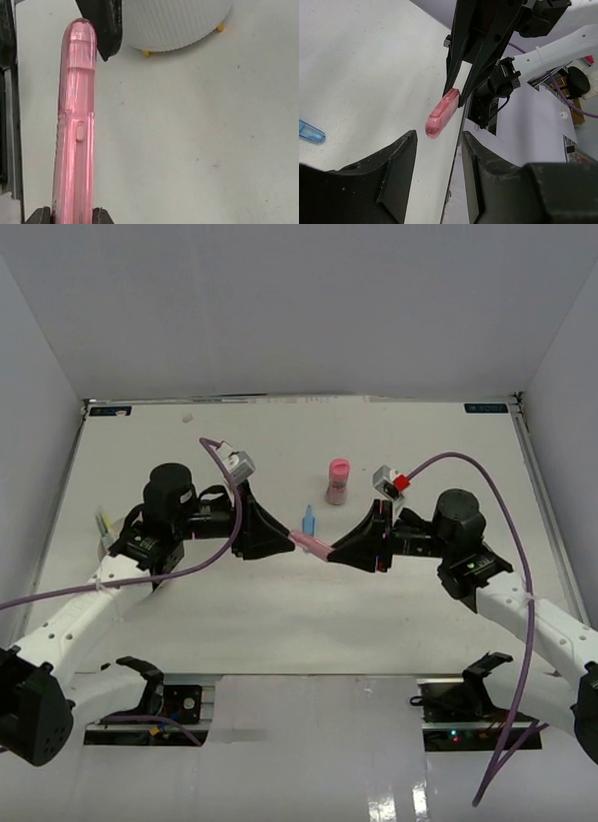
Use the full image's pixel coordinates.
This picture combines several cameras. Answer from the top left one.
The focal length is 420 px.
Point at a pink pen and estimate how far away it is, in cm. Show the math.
Pixel: (75, 122)
Endpoints: (57, 135), (94, 137)
Span in the image = √((94 − 57)² + (137 − 135)²) = 37 px
Actual span ≈ 1.3 cm
Depth = focal length × actual span ÷ span in the image = 420 × 1.3 ÷ 37 = 14.8 cm
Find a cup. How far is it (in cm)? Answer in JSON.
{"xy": [176, 15], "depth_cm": 43.0}
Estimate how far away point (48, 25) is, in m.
0.642
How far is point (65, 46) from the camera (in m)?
0.153
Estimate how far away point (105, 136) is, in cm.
46.7
